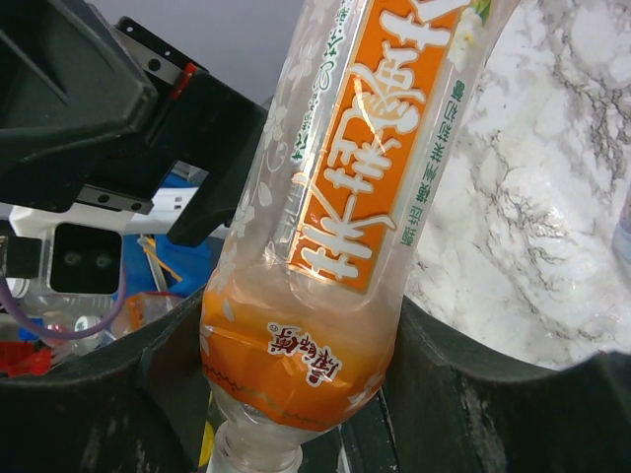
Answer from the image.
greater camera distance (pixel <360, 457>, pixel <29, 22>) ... Pixel <360, 457>.
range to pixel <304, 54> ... 10.0 cm.
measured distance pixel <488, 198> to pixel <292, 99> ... 40.6 cm.
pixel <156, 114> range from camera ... 19.9 cm.
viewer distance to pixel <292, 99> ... 10.0 cm.
